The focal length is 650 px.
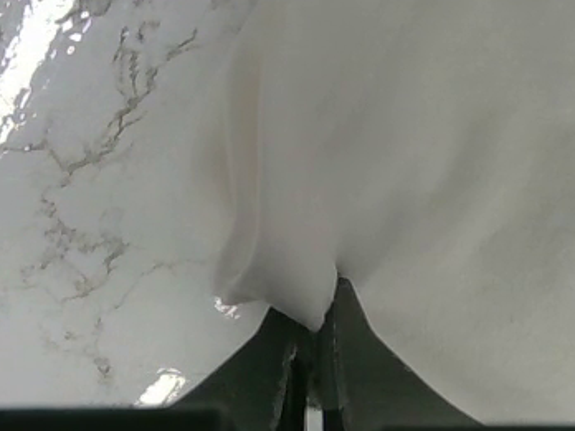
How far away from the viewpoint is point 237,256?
0.475ft

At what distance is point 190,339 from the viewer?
157 mm

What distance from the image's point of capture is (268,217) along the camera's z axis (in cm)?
13.6

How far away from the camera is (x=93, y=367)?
0.159m

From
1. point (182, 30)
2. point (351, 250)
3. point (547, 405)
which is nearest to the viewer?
point (182, 30)

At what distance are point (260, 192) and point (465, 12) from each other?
54 mm

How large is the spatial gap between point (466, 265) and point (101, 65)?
0.089 m

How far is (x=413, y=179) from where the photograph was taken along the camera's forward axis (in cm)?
13.7

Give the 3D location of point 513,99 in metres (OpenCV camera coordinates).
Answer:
(0.046, -0.024, 0.131)

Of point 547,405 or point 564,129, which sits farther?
point 547,405

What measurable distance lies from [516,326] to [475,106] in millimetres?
58

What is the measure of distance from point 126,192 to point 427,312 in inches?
2.90

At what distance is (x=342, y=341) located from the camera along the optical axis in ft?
0.339

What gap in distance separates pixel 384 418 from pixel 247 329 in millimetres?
85

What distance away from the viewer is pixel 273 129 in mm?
130

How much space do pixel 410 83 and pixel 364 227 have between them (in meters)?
0.032

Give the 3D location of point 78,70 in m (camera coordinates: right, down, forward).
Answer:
(-0.039, -0.027, 0.124)

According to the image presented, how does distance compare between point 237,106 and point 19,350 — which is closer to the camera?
point 237,106

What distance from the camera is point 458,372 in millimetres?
160

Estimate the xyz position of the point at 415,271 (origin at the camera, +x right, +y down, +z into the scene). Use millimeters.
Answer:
(29, 13, 147)

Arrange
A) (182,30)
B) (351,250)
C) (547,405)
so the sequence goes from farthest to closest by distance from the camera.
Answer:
(547,405) → (351,250) → (182,30)

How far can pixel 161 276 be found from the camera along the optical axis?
0.148 meters
